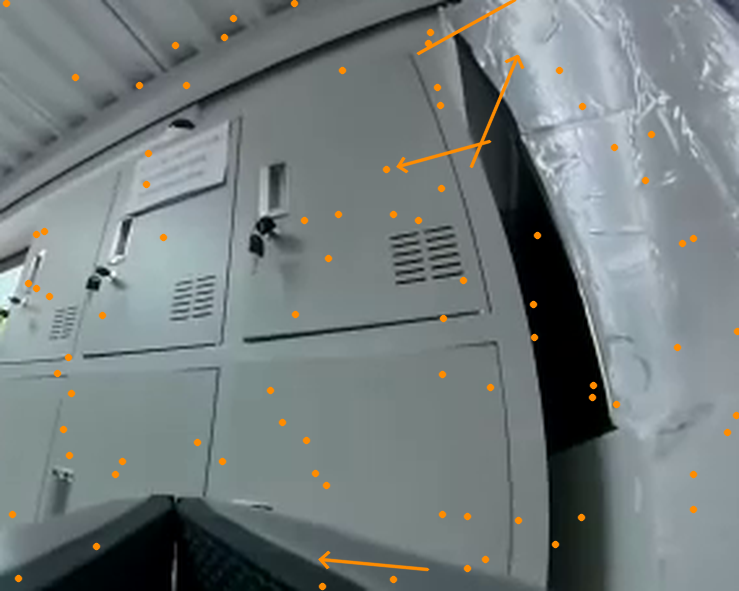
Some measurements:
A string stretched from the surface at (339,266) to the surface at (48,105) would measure 199.4 cm.
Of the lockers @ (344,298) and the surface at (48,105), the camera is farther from the surface at (48,105).
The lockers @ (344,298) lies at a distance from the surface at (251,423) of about 16.4 cm.
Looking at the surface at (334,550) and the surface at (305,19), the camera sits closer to the surface at (334,550).
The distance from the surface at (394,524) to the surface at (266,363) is 20.2 cm.
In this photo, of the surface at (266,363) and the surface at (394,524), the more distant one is the surface at (266,363).
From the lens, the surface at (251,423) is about 38.5 cm away.
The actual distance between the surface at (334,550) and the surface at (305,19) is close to 165.1 cm.
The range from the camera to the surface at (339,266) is 44.7 cm.
